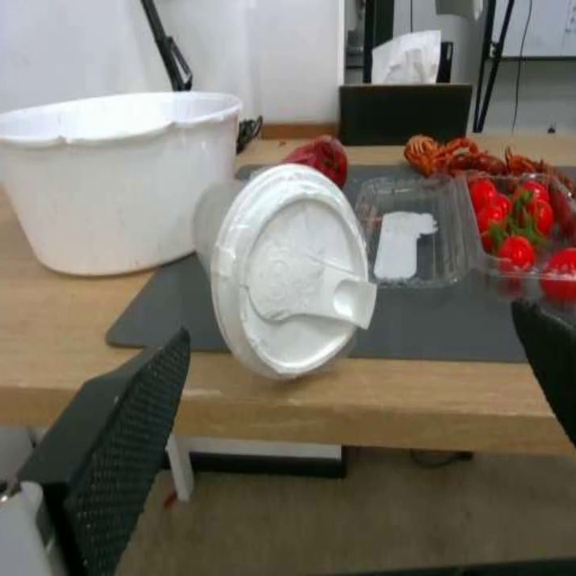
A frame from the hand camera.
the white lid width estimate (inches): 3
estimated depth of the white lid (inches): 8
